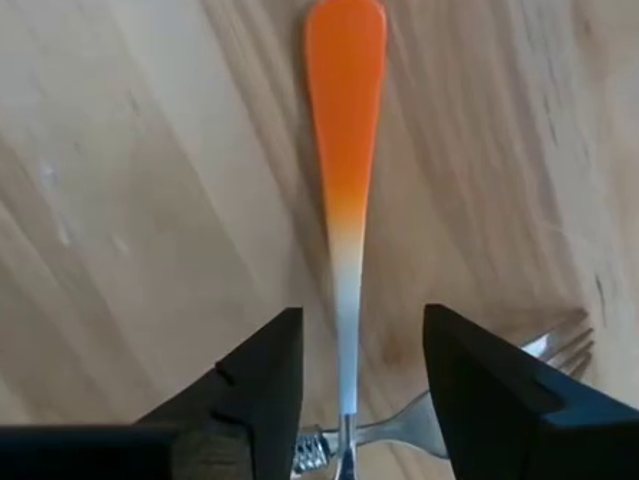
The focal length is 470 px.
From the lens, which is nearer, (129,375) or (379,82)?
(379,82)

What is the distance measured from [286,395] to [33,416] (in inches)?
3.52

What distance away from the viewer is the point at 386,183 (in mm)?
110

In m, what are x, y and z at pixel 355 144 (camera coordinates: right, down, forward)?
(0.008, -0.021, 0.105)

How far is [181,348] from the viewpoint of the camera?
4.78 inches

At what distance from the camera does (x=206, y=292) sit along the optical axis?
11.7cm

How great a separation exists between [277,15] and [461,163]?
52 millimetres

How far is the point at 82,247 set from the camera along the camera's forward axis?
112 mm

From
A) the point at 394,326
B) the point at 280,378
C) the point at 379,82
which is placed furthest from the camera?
the point at 394,326

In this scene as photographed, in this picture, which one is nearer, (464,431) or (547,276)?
(464,431)

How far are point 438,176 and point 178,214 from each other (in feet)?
0.203

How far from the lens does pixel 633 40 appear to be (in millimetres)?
102

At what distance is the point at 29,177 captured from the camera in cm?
10.6

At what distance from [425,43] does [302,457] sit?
0.111 m

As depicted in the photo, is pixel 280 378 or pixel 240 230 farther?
pixel 240 230

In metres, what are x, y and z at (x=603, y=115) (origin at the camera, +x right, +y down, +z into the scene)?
(0.066, -0.029, 0.107)

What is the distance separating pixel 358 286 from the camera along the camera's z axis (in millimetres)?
114

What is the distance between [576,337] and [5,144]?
0.149 metres

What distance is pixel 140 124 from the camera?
104mm

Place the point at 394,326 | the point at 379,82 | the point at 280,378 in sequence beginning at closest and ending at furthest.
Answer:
the point at 280,378
the point at 379,82
the point at 394,326

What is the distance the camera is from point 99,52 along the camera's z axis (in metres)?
0.099

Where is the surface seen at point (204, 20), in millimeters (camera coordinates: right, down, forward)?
(-24, -46, 98)

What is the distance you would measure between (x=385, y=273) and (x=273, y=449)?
58 mm
